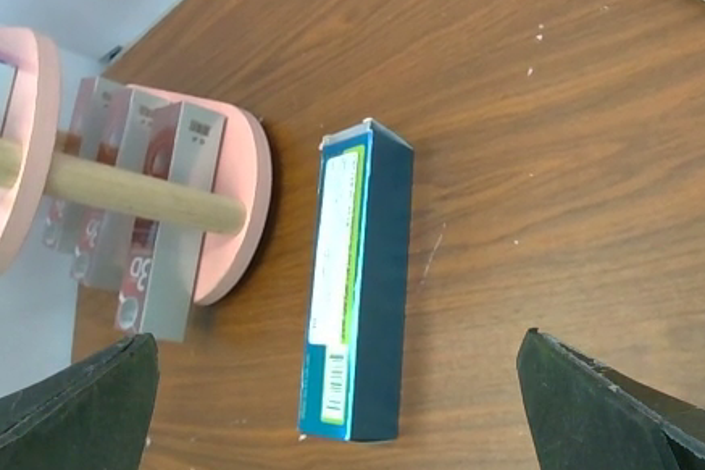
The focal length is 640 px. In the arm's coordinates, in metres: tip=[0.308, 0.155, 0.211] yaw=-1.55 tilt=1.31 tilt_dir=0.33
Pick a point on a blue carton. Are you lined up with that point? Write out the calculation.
Blue carton: at (358, 276)
Spot straight below the gripper: (671, 399)
Error right in the image ≈ -0.149 m
Error up in the image ≈ 0.078 m
Image right, in the arm's axes = (cos(yaw), sin(yaw)) = (cos(-1.55), sin(-1.55)) = (0.021, -1.000)
Image up, in the arm's axes = (-sin(yaw), cos(yaw)) = (1.000, 0.021)
Move = error right · image right + error up · image up = -0.149 · (0.021, -1.000) + 0.078 · (1.000, 0.021) = (0.075, 0.151) m
New position = tip + move = (0.308, 0.155) + (0.075, 0.151) = (0.383, 0.306) m
Distance to move = √(0.075² + 0.151²) = 0.169 m
Lined up (within 0.02 m)? 0.169 ≥ 0.02, so no
